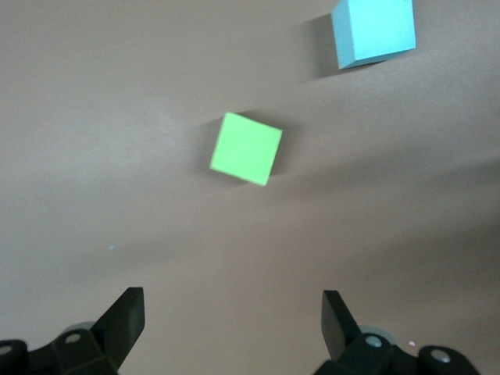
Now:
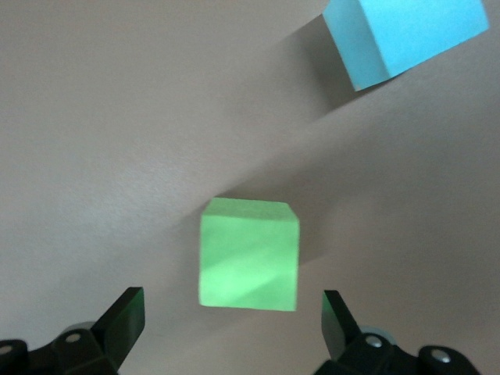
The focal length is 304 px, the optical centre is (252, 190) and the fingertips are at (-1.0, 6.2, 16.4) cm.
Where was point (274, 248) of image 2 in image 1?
[263, 143]
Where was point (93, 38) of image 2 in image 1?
out of view
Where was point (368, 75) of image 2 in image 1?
[346, 58]
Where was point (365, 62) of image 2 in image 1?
[346, 49]
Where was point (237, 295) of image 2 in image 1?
[234, 166]
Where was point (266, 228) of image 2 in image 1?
[262, 129]
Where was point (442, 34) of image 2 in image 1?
[390, 43]
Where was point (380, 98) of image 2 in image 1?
[353, 77]
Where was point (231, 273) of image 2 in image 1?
[234, 152]
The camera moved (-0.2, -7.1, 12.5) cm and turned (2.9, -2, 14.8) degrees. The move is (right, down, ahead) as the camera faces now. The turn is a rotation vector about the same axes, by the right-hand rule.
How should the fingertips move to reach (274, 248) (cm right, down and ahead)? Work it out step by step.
In image 1: (263, 143)
Lens distortion: small
Corrected for the turn = (263, 143) rotated by (-2.9, 2, -14.8) degrees = (263, 156)
Disparity in y = 156 − 248 = -92 px
Pixels from centre = 156 − 190 = -34 px
Depth = (focal length × move down − pixels from centre × move ahead) / disparity = (304 × (-7.1) − (-34) × 12.5) / (-92) = (-2158.4 − (-425)) / (-92) = -1733.4 / (-92) = 18.8 cm
Right of the camera = (x − centre x) × depth / focal length = (274 − 252) × 18.8 / 304 = 1.4 cm
Down from the camera = (y − centre y) × depth / focal length = (248 − 190) × 18.8 / 304 = 3.6 cm
From the fingertips = (right, down, depth) − fingertips = (1.4, 3.6, 18.8) − (-1.0, 6.2, 16.4) = (2.4, -2.6, 2.4) cm
Between the fingers? no
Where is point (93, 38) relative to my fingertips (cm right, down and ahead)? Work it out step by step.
In image 1: out of view, so can't triangulate
Depth by eye ≈ 22.1 cm
Right of the camera ≈ -11.7 cm
Down from the camera ≈ -11.2 cm
From the fingertips = (right, down, depth) − fingertips = (-11.7, -11.2, 22.1) − (-1.0, 6.2, 16.4) = (-10.7, -17.4, 5.7) cm
Between the fingers? no
